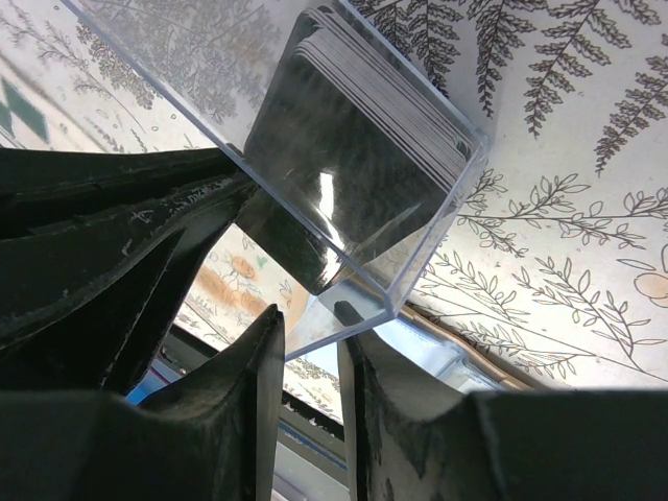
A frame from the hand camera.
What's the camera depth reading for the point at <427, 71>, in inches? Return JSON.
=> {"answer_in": 4.8}
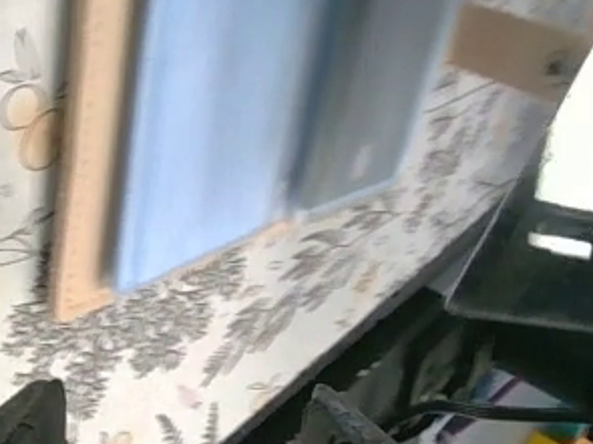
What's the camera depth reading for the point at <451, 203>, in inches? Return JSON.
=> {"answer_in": 14.6}
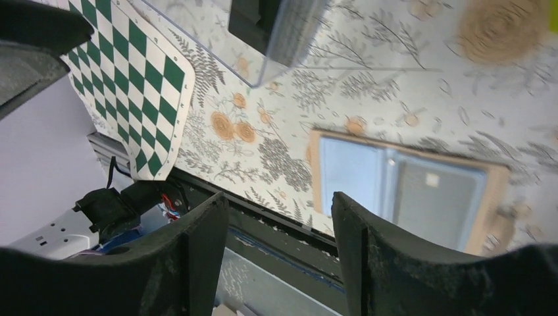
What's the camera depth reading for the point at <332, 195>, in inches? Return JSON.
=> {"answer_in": 12.2}
